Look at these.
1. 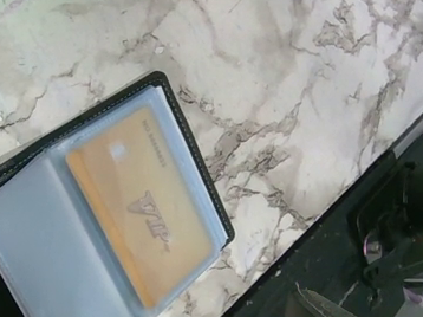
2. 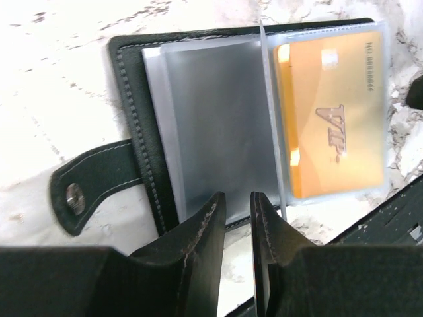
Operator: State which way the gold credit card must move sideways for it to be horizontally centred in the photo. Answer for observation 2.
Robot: left
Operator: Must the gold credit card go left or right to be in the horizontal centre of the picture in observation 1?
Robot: right
